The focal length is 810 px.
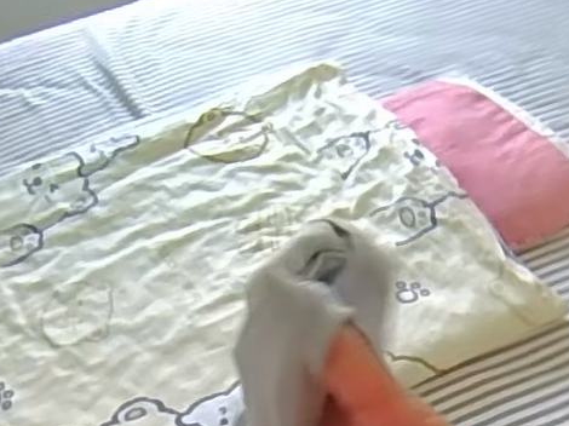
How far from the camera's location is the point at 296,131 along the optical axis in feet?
4.629

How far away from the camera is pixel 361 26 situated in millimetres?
1690

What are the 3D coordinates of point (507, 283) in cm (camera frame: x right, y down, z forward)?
(30.7, 10.0, 114.9)

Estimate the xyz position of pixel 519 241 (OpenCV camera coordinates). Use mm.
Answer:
(350, 45, 1250)

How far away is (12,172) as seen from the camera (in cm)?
139.8

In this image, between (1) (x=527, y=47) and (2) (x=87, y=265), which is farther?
(1) (x=527, y=47)

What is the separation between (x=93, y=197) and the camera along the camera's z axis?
4.368 ft

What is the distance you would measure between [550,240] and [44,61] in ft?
3.440

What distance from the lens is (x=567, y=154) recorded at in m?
1.337

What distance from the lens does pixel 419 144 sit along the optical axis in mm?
1325

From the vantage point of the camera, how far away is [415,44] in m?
1.648

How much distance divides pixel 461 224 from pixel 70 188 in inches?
24.89

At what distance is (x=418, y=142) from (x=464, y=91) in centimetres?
20.5

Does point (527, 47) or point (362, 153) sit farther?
point (527, 47)

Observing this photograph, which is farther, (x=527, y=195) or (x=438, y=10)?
(x=438, y=10)

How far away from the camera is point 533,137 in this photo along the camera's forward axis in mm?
1351

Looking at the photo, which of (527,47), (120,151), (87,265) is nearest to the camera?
(87,265)

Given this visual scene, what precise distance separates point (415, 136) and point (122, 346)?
0.577 m

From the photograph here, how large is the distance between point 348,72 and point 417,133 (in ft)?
1.042

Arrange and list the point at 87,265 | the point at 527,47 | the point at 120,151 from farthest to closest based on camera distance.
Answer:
the point at 527,47 → the point at 120,151 → the point at 87,265

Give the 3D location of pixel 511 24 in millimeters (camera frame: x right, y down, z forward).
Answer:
(438, -363, 1655)

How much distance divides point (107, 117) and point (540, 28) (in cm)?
85.3

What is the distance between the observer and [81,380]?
109.0 cm
